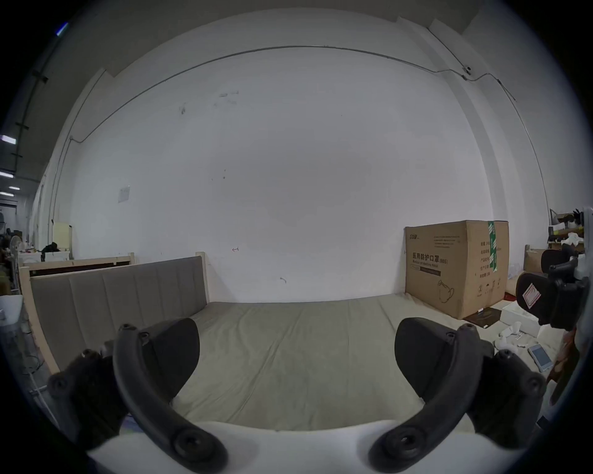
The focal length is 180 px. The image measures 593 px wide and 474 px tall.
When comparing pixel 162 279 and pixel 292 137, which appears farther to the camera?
pixel 292 137

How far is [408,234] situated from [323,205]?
0.677 metres

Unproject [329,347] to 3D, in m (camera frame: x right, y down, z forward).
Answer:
(0.131, 0.436, 0.603)

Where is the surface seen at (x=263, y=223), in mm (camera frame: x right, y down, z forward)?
(-230, -97, 1209)

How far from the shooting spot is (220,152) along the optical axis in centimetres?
122.8

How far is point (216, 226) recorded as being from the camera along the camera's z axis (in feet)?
3.997

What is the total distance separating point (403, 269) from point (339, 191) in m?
0.770

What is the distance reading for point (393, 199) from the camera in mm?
1182

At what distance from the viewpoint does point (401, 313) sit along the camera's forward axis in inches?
31.74

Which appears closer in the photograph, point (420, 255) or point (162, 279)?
point (162, 279)

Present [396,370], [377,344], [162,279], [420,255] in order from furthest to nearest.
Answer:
[420,255] → [162,279] → [377,344] → [396,370]

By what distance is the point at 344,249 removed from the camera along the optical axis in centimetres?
119.1

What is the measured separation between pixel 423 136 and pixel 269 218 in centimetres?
157.0

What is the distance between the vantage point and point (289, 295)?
119.6cm

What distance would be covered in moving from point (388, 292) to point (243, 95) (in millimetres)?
2112

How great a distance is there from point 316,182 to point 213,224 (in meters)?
0.812

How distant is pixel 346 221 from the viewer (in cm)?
119.3

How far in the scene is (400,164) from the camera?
3.861 feet

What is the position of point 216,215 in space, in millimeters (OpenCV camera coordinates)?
(-602, -169, 1220)

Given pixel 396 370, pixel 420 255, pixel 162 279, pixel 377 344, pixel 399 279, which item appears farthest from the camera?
pixel 399 279

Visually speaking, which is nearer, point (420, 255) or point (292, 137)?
point (420, 255)

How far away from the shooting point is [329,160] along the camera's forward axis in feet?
3.937

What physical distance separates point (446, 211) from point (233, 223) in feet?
5.770
